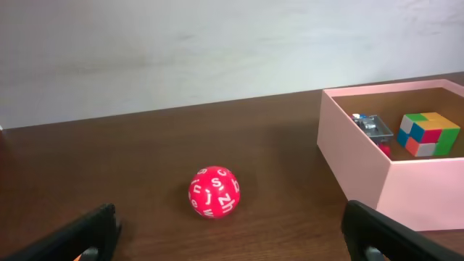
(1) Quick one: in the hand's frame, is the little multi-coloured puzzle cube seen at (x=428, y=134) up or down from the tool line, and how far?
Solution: 8.2 centimeters down
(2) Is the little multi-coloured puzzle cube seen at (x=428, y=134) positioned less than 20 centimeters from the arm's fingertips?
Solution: no
